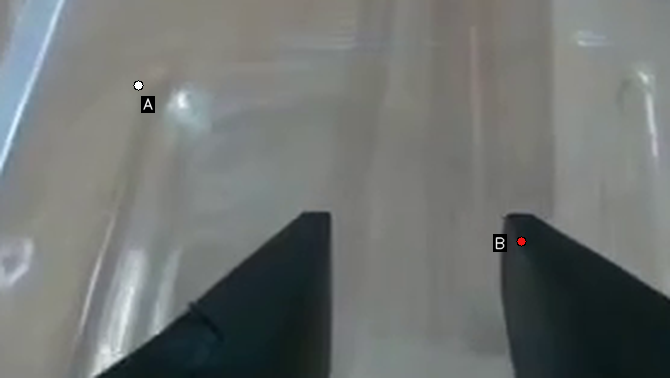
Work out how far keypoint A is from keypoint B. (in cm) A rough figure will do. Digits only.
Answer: 11
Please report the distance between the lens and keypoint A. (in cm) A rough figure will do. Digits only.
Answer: 18
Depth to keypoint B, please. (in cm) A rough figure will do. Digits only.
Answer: 10
